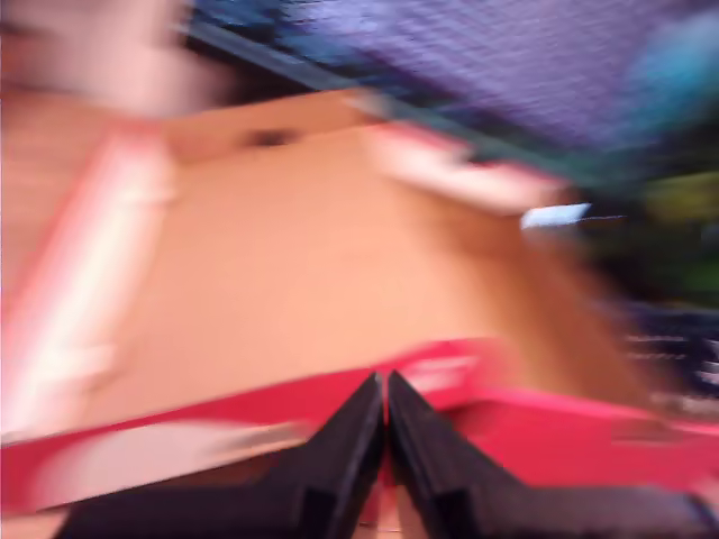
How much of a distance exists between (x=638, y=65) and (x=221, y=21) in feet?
1.323

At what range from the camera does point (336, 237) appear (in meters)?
0.347

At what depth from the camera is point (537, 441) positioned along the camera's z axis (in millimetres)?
246

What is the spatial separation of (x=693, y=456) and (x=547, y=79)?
37.2 centimetres

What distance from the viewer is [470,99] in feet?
1.638

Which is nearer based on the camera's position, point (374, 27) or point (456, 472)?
point (456, 472)

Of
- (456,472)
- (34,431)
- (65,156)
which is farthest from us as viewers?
(65,156)

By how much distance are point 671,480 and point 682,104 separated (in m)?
0.429

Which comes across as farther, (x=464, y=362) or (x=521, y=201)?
(x=521, y=201)

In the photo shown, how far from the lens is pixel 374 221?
356 millimetres

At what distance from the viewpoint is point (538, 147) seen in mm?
536

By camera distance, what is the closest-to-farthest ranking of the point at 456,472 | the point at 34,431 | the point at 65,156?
1. the point at 456,472
2. the point at 34,431
3. the point at 65,156

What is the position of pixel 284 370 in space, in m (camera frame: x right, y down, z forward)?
(-0.045, 0.046, 0.261)

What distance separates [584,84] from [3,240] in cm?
51.5

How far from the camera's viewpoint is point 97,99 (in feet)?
1.763

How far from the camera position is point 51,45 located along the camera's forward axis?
0.496 metres

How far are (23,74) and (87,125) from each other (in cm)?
8.3

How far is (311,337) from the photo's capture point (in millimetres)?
277

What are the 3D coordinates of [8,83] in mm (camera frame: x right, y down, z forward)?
(-279, -151, 390)

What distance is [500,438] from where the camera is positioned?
0.239 metres

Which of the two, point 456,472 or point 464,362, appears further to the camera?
point 464,362

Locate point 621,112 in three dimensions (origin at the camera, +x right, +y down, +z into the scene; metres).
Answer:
(0.261, -0.176, 0.536)

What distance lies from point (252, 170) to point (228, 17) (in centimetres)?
13.2
